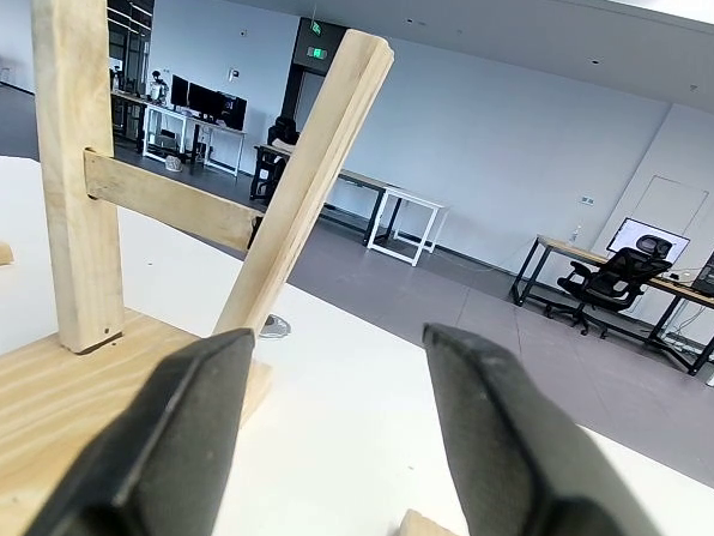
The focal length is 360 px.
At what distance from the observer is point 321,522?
20.8cm

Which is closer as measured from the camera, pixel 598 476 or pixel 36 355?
pixel 598 476

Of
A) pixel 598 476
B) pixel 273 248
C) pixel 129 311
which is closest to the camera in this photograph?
pixel 598 476

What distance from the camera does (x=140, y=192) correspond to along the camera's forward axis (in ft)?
0.707

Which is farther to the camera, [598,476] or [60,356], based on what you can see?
[60,356]

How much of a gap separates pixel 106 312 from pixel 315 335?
0.209 m

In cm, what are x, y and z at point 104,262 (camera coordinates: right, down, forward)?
(-16.8, -0.4, 24.1)

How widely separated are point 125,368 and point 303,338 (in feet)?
0.593

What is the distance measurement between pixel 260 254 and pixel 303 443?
151 millimetres

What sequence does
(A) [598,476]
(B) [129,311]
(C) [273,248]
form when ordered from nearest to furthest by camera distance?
(A) [598,476] < (C) [273,248] < (B) [129,311]

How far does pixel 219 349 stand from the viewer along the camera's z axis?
7.7 cm

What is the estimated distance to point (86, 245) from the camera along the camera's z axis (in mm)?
227

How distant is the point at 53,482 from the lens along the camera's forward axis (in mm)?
162

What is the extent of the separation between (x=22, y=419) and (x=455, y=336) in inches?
9.45

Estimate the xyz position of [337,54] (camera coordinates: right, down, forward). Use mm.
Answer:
(-9, -100, 179)

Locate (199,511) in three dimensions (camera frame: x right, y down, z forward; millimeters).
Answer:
(-29, 45, 64)

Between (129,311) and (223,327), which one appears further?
(129,311)

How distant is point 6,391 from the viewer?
0.202 meters

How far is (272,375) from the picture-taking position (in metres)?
0.309

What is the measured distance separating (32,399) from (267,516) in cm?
15.2

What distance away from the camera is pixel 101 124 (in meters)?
0.220

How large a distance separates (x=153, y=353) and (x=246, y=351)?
0.221m

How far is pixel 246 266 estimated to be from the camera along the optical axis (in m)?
0.200
